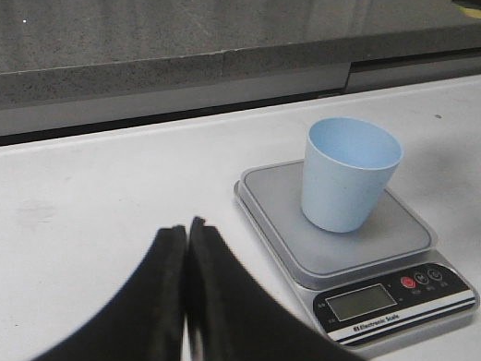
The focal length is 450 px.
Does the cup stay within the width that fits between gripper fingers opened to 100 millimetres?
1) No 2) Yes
2)
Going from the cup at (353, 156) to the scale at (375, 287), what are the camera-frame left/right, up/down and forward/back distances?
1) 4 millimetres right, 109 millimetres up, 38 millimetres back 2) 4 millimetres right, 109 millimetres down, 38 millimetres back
2)
